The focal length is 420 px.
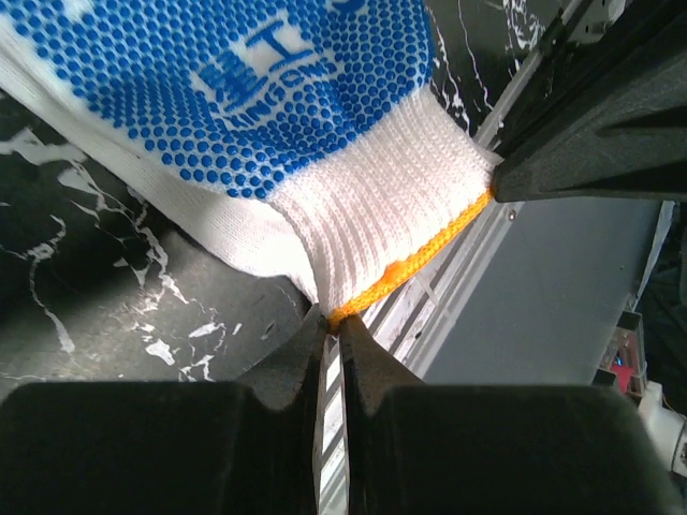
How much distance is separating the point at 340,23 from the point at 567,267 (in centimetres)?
42.0

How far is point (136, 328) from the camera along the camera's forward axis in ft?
0.55

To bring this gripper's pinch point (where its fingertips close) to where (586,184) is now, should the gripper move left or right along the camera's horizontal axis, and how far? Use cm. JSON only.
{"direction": "right", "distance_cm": 8.4}

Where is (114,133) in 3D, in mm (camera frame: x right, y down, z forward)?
(-66, -38, 125)

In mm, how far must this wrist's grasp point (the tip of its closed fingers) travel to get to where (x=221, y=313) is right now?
68

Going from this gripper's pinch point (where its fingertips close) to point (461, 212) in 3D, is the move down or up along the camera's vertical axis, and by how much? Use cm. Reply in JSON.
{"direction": "up", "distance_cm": 3.5}

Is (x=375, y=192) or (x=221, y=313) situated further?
(x=221, y=313)

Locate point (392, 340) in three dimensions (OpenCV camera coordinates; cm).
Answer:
(3.9, 5.4, 28.5)

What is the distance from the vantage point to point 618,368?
0.73 metres

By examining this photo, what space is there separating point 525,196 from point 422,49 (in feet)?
0.20

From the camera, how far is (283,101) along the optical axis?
0.453 ft

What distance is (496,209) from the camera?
1.118 feet

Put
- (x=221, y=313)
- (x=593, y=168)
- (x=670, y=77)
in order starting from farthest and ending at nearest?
1. (x=221, y=313)
2. (x=593, y=168)
3. (x=670, y=77)

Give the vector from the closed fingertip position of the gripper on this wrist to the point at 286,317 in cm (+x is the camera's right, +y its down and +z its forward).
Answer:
(-2.5, 1.0, 7.0)

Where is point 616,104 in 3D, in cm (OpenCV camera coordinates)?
(7.8, -4.4, 11.6)

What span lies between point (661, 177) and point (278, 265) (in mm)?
149

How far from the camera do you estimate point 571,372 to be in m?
0.56

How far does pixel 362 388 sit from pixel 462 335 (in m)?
0.29

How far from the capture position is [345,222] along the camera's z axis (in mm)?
128

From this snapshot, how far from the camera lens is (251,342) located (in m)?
0.21

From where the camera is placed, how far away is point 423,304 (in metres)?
0.30

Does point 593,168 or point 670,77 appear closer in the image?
point 670,77

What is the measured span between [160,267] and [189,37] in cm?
8.7

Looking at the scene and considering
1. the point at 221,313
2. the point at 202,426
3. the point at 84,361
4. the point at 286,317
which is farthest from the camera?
the point at 286,317

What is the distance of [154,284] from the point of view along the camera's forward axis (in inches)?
6.69

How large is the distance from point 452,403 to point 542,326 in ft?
1.57
